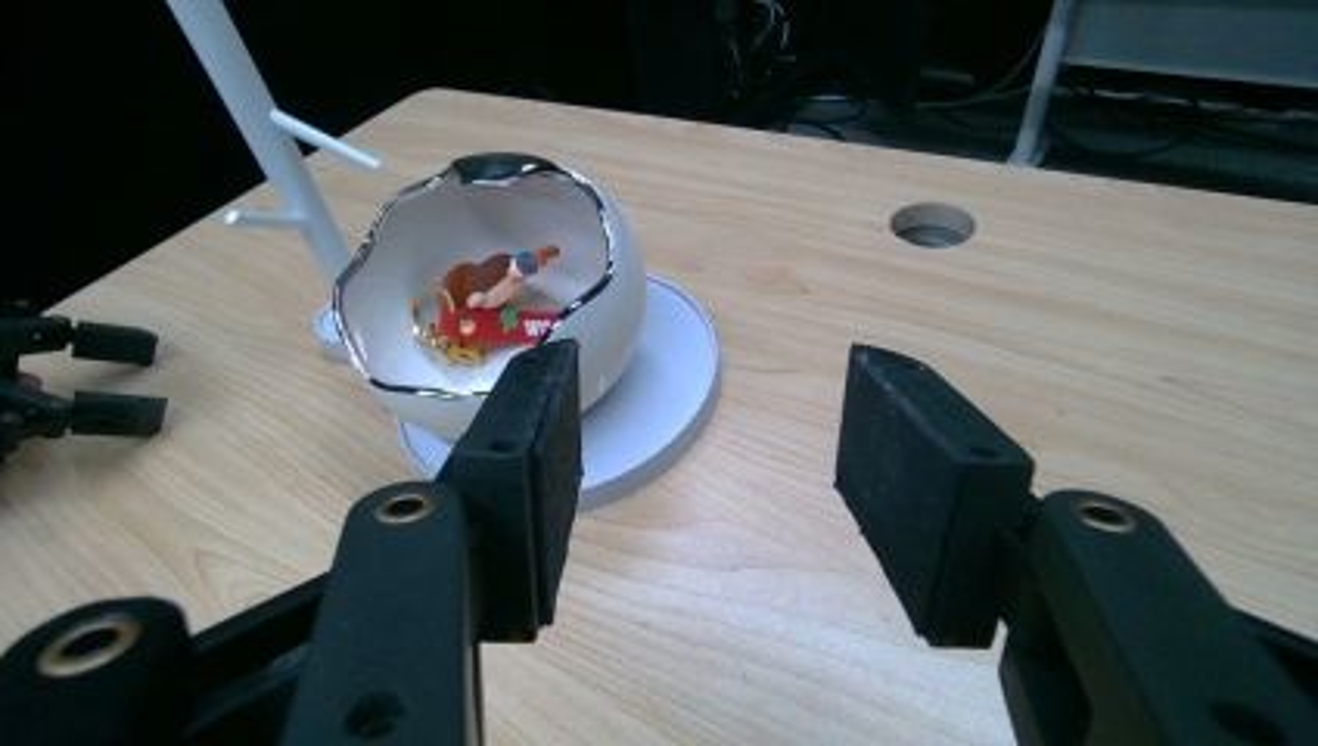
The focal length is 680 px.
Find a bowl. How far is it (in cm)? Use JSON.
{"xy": [511, 225], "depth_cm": 33.5}
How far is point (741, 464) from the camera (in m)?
0.309
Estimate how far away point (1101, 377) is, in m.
0.314
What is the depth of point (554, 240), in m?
0.324
